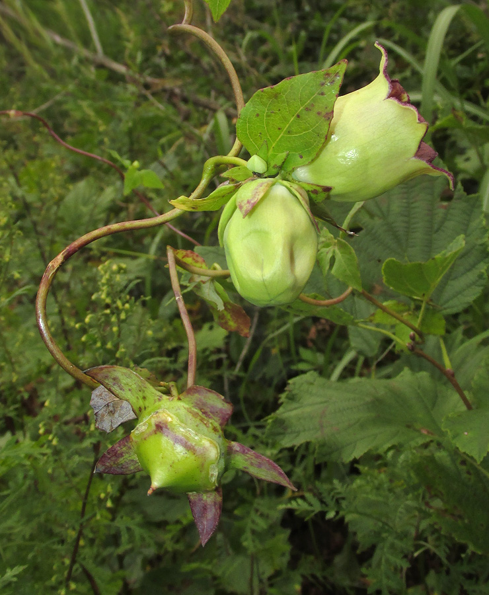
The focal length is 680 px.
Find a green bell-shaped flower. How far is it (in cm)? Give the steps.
Position in the image: (372, 143)
Opposite edges: (330, 196), (408, 96)
Size in the image = sqrt((408 - 330)^2 + (196 - 96)^2) = 127 px
True size ≈ 2.4 cm
Distance from the camera = focal length * true size / size in the image = 680 * 2.4 / 127 = 12.9 cm
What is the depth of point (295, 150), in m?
0.131
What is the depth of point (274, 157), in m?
0.133
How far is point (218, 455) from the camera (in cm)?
12.8
